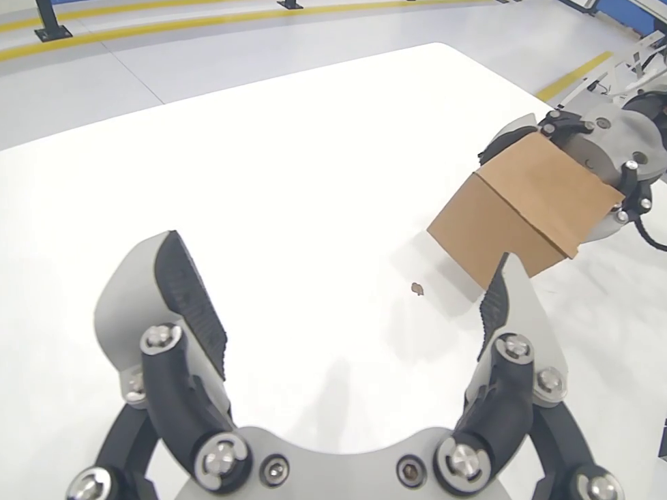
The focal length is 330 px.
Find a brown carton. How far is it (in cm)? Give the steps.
Position in the image: (530, 202)
Edge pixels: (473, 173), (571, 257)
Span in pixels = √((571 − 473)² + (257 − 173)²) = 129 px
Physical span ≈ 8.3 cm
Distance from the camera = focal length × physical span / span in pixels = 330 × 8.3 / 129 = 21.2 cm
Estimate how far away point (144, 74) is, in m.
1.422
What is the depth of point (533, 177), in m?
0.227
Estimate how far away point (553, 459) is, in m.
0.071
